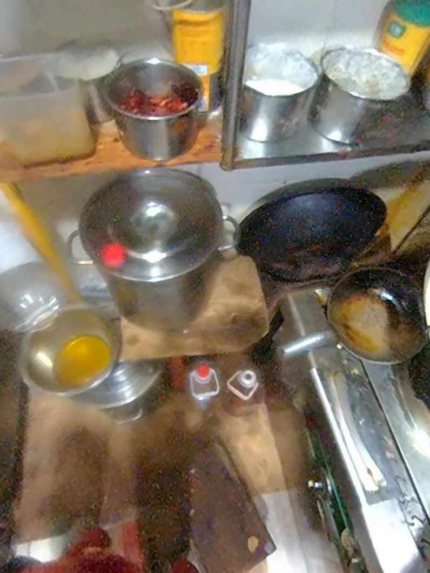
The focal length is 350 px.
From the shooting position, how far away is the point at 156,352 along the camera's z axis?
1111 mm

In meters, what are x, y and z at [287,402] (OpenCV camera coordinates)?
(0.290, 0.465, 1.406)

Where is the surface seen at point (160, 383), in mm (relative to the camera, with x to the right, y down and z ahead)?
(-214, 382, 1380)

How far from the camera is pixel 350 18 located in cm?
74.8

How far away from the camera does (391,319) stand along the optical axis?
2.524 feet

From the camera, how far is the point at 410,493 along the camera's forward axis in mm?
642

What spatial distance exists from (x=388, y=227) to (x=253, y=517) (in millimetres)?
1118

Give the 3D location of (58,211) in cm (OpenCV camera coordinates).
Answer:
(-46.7, -22.4, 104.2)

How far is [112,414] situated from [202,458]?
385 mm

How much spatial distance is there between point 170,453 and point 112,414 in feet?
0.893

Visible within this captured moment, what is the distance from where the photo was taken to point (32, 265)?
107.3 cm

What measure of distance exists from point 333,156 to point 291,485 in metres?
1.138

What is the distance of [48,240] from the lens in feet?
3.522

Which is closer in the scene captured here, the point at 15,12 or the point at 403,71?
the point at 15,12

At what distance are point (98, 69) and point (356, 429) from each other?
90.0cm

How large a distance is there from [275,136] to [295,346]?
17.69 inches

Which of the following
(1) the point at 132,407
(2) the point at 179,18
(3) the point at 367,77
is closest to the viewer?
(2) the point at 179,18

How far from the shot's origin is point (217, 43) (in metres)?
0.652

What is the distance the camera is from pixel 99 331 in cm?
120.1

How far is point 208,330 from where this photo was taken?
3.661ft

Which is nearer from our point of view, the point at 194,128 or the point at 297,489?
the point at 194,128

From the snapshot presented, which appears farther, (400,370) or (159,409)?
(159,409)

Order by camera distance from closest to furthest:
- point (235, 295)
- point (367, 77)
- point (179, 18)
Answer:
point (179, 18) < point (367, 77) < point (235, 295)
